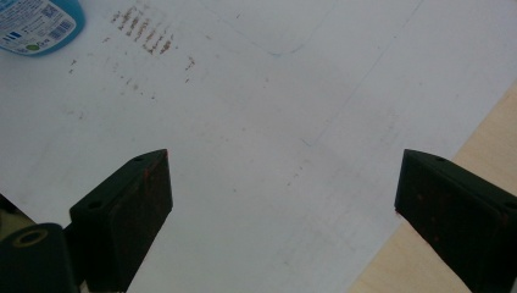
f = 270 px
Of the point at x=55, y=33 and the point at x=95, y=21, the point at x=95, y=21 is lower.
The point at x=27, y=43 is 0.026 m above the table.
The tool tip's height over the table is 0.170 m.
